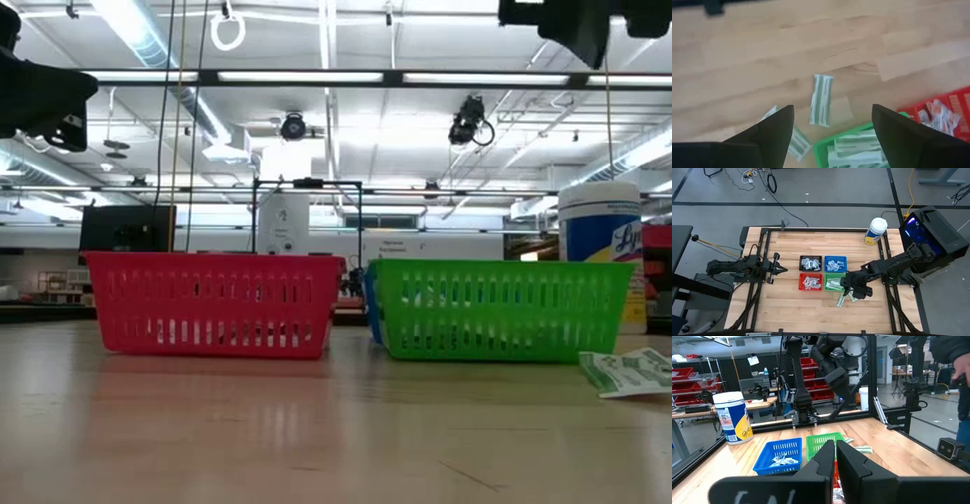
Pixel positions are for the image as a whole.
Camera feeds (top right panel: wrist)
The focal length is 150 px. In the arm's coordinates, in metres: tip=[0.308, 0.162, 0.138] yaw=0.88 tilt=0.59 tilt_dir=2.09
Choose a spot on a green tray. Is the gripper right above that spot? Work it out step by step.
Green tray: at (851, 149)
Going straight down, the gripper lands at: (806, 112)
Error right in the image ≈ 0.069 m
Error up in the image ≈ -0.058 m
Image right, in the arm's axes = (cos(yaw), sin(yaw)) = (cos(0.88), sin(0.88)) = (0.637, 0.771)
Image up, in the arm's axes = (-sin(yaw), cos(yaw)) = (-0.771, 0.637)
Move = error right × image right + error up × image up = 0.069 × (0.637, 0.771) + (-0.058) × (-0.771, 0.637) = (0.089, 0.016) m
Goal = tip + move = (0.308, 0.162) + (0.089, 0.016) = (0.397, 0.178) m
Distance to move = √(0.089² + 0.016²) = 0.090 m
Lined up (within 0.02 m)? 0.090 ≥ 0.02, so no
